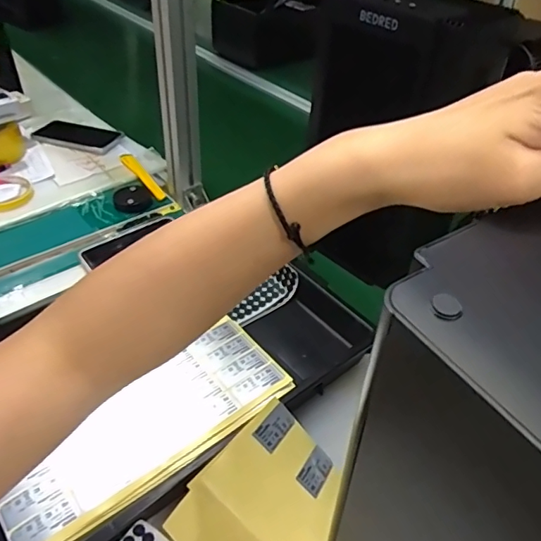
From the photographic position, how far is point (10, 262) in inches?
28.32

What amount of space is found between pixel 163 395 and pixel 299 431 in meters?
0.147

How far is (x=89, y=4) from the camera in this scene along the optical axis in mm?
1797

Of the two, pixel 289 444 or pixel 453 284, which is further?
pixel 289 444

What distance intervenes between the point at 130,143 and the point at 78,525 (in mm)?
710

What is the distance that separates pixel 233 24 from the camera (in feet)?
4.798

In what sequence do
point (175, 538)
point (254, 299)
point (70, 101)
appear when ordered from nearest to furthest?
point (175, 538), point (254, 299), point (70, 101)

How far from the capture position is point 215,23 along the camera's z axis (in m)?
1.450

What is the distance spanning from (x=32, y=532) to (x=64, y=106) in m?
0.886

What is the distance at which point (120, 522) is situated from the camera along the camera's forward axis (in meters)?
0.424

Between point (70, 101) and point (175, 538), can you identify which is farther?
point (70, 101)

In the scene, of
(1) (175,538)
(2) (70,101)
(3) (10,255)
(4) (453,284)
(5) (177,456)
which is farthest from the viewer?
(2) (70,101)

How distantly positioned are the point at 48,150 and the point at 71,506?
710mm

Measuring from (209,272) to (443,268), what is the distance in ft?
0.440

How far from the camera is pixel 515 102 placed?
21.6cm

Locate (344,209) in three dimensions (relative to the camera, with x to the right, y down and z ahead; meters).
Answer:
(0.038, -0.031, 0.260)

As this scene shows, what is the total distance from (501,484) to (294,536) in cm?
19.3

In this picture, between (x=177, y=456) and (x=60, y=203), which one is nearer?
(x=177, y=456)

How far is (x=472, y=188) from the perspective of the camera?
0.723 ft

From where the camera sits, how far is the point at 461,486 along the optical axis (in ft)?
1.550

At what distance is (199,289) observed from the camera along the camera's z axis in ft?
0.954

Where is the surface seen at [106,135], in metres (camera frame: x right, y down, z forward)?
(-0.316, -0.261, 0.985)

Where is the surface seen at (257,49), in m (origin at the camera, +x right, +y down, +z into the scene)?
(-0.040, -0.682, 1.561)
